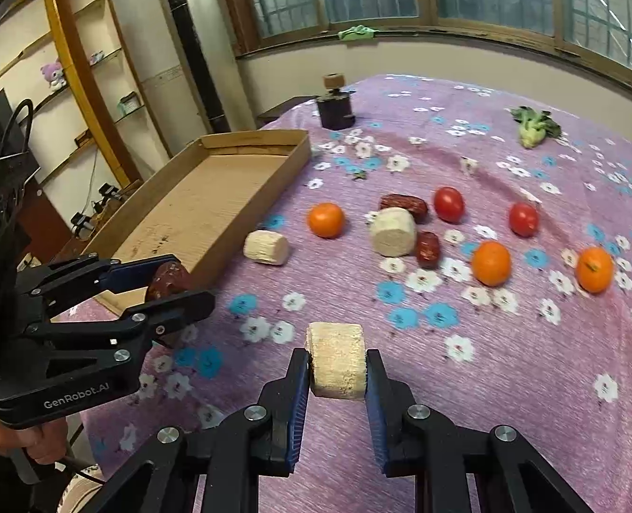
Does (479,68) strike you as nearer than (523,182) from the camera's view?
No

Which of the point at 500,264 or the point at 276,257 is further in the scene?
the point at 276,257

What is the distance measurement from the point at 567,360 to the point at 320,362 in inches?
6.83

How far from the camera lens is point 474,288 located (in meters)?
0.192

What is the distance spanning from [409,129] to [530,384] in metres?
0.382

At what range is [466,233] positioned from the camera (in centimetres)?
23.1

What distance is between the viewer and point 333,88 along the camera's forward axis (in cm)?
41.1

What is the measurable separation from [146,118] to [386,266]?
2094mm

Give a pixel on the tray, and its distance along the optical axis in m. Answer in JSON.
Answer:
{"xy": [213, 203], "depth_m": 0.340}

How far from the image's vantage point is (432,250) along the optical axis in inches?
8.17

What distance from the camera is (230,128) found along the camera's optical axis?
182.9 centimetres

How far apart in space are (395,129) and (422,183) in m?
0.165

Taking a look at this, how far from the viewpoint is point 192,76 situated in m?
1.516

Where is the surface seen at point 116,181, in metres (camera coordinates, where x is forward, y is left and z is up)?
(1.687, 1.437, 0.568)

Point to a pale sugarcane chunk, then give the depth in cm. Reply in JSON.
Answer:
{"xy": [337, 360], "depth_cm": 10.2}

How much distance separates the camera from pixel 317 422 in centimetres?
15.3

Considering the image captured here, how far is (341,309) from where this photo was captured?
0.205 metres

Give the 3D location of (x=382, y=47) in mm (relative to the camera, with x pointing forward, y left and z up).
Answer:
(1157, -306, 1058)

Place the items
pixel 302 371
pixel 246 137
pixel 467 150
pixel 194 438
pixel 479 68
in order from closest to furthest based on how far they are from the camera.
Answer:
1. pixel 194 438
2. pixel 302 371
3. pixel 467 150
4. pixel 246 137
5. pixel 479 68
